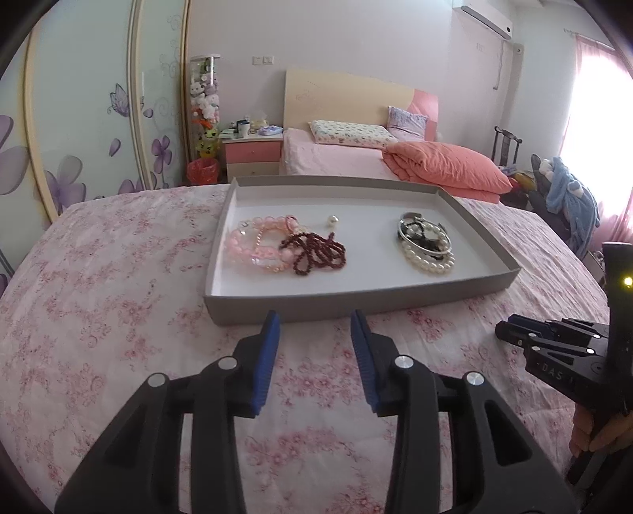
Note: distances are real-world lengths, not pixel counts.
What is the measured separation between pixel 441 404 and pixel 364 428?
0.09 metres

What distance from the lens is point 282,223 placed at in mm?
256

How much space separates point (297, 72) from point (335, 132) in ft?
2.21

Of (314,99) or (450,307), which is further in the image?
(314,99)

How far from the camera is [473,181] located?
1.04m

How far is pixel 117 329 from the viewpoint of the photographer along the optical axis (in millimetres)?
149

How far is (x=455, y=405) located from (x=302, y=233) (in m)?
0.20

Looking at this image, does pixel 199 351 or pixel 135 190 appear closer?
pixel 199 351

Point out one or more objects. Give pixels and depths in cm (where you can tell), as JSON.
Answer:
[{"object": "coral duvet", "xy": [447, 168], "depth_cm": 102.3}, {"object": "dark red bead string", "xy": [316, 253]}, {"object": "pink nightstand", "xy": [253, 152], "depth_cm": 168.8}, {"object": "grey tray", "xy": [356, 303], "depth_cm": 17.5}, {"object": "pearl earring", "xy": [331, 220], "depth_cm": 28.3}, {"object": "flower-patterned wardrobe", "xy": [79, 131]}]

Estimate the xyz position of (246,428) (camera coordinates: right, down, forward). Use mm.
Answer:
(-42, 104, 117)

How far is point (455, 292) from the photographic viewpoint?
195 mm

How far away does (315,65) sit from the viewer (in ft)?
5.15

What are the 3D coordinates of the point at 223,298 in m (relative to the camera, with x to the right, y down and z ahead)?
(-0.061, 0.027, 0.150)

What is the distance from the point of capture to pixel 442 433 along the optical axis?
11.6 cm

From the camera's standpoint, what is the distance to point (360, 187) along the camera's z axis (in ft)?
1.11

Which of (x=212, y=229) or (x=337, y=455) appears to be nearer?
(x=337, y=455)

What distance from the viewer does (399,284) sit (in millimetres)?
223

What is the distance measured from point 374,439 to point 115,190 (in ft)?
4.50
